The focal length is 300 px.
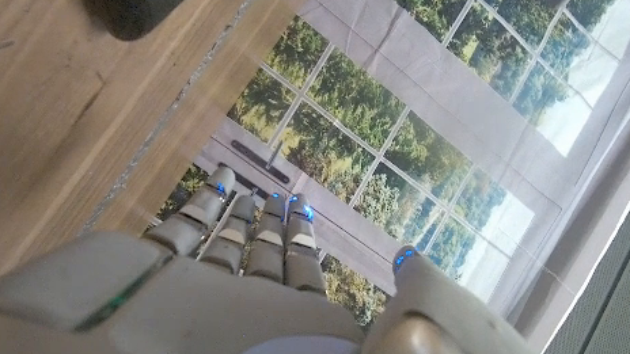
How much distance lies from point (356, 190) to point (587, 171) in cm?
57.2

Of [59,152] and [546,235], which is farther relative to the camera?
[546,235]

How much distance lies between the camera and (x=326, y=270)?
1.941 feet

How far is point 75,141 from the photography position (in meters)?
0.186

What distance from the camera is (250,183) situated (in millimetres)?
561

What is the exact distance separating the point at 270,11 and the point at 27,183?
336 mm

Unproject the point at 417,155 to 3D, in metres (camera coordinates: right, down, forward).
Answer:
(0.213, -0.039, 0.635)

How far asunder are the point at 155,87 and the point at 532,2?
82.1 cm

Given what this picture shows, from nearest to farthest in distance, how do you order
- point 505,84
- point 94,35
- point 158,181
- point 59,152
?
1. point 94,35
2. point 59,152
3. point 158,181
4. point 505,84

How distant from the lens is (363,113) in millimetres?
615

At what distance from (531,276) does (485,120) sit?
13.79 inches

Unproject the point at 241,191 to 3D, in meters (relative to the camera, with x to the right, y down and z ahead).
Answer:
(-0.135, 0.027, 0.556)

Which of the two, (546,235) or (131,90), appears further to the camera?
(546,235)

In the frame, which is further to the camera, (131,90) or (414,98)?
(414,98)

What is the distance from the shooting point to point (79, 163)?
20.5 centimetres

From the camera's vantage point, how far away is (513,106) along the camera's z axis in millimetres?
685

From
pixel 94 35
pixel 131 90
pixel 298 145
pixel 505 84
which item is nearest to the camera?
pixel 94 35

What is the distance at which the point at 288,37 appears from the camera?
58.8 cm

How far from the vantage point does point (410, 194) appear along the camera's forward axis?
2.066ft

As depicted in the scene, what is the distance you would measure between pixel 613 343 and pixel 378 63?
1.321m

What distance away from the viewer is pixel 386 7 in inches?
25.02

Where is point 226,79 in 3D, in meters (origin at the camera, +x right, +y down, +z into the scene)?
(-0.117, -0.117, 0.413)

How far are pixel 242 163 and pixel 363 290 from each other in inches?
13.21
